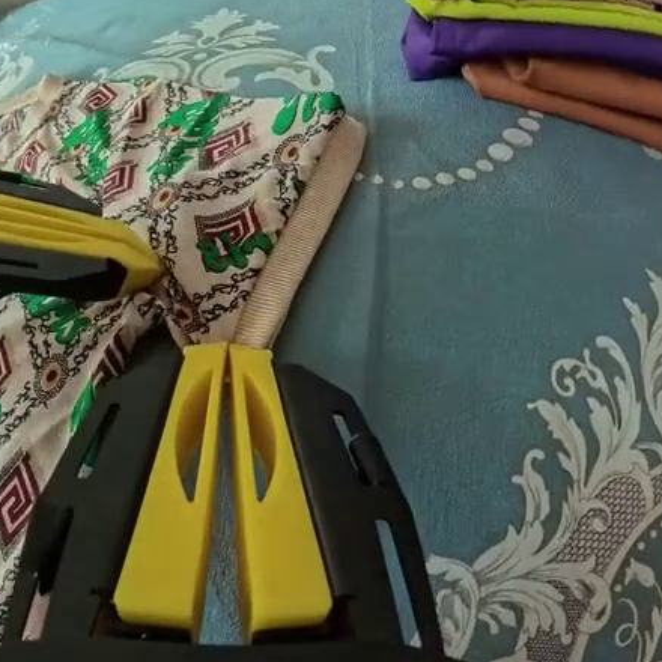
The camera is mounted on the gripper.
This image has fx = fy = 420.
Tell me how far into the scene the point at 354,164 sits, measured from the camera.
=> Roughly 9.7 inches.
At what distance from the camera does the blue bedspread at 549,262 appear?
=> Roughly 8.4 inches.
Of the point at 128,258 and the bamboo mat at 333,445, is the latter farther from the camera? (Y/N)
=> No bamboo mat visible.
